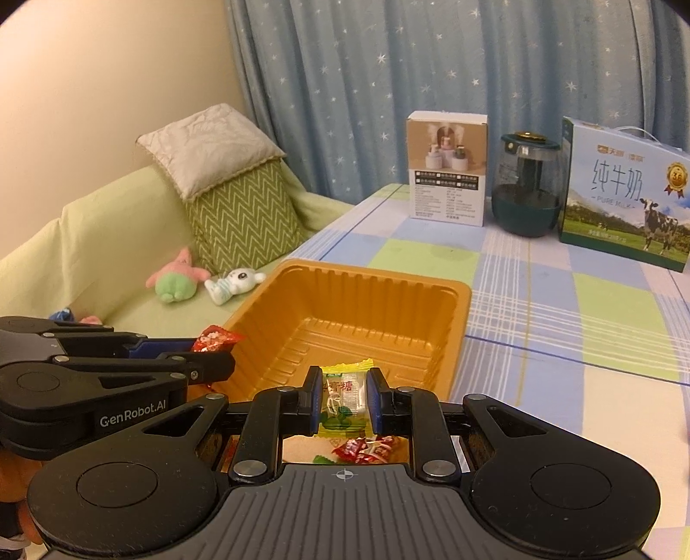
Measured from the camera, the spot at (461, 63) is 24.8 inches away.
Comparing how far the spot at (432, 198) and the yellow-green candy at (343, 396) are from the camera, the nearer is the yellow-green candy at (343, 396).
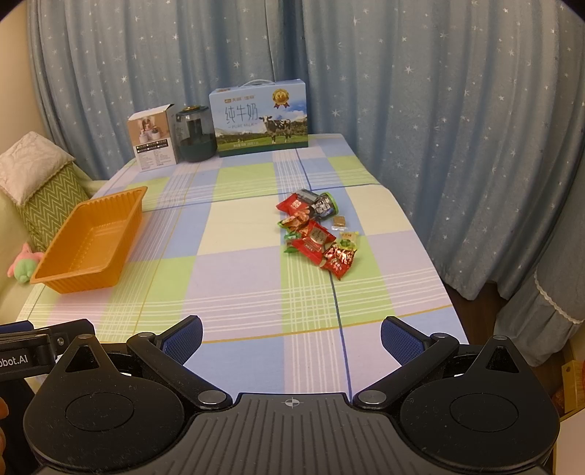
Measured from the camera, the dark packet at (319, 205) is 19.7 inches away.
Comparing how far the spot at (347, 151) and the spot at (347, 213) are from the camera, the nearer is the spot at (347, 213).
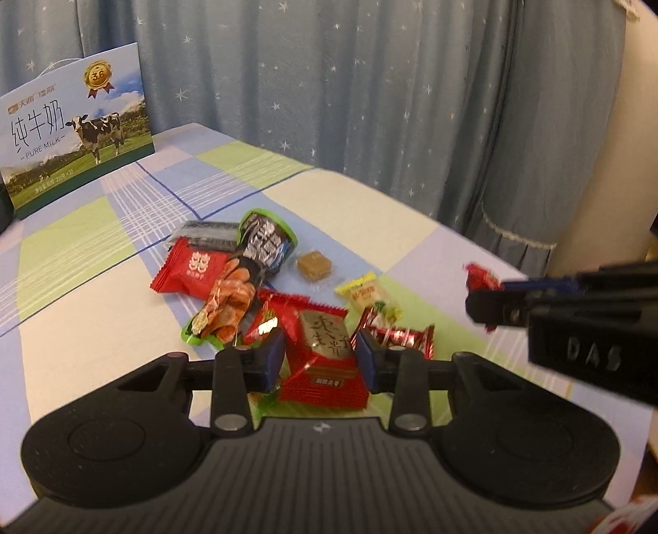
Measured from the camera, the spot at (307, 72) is 26.3 inches away.
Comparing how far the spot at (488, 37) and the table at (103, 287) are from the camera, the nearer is the table at (103, 287).
